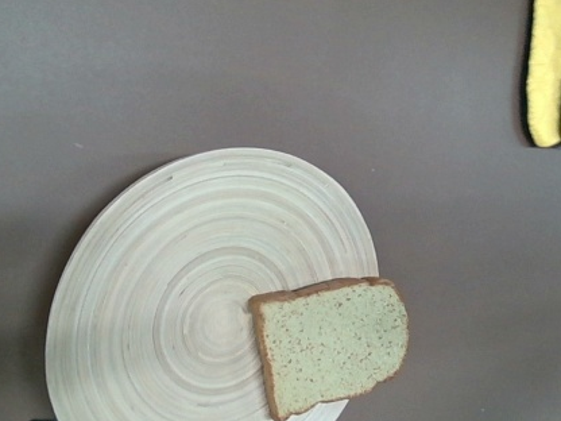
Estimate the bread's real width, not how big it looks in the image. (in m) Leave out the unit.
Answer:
0.14
